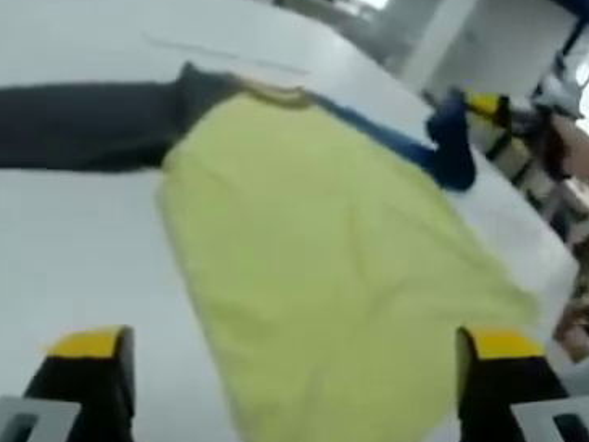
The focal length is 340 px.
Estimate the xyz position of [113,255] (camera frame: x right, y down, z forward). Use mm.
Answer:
(-106, 22, 182)

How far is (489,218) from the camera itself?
481 mm

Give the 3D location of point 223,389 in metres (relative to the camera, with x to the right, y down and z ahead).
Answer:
(-0.036, 0.087, 0.159)

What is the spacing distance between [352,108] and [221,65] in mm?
225

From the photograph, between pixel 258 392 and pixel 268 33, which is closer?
pixel 258 392

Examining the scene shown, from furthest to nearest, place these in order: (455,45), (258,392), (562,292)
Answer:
1. (455,45)
2. (562,292)
3. (258,392)

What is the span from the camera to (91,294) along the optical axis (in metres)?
0.16

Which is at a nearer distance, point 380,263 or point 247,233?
point 247,233

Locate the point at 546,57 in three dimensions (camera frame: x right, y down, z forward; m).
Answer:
(3.417, -2.090, 3.291)

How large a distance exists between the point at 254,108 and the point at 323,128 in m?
0.09

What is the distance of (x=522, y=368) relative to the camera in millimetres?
78

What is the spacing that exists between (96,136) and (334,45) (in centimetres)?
84.0

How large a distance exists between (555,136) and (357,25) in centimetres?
292.7

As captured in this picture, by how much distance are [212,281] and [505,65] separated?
5.12 metres

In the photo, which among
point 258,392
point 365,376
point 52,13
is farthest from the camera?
point 52,13

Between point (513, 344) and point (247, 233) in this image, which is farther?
point (247, 233)

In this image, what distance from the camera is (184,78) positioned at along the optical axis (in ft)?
1.11

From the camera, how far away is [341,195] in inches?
12.89

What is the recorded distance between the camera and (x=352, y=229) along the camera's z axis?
297 millimetres

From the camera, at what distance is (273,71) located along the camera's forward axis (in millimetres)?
510

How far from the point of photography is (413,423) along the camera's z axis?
185 mm

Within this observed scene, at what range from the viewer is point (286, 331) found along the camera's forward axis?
0.655ft

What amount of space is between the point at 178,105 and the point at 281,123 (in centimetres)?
12.1
